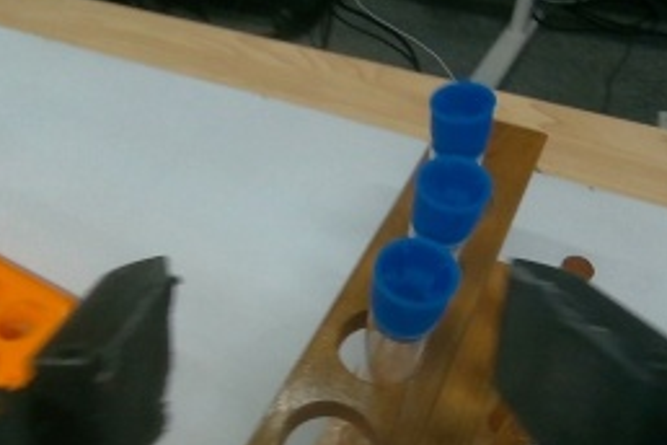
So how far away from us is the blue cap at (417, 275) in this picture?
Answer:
Approximately 11.0 cm.
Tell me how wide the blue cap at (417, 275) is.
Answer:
It's about 1.4 cm across.
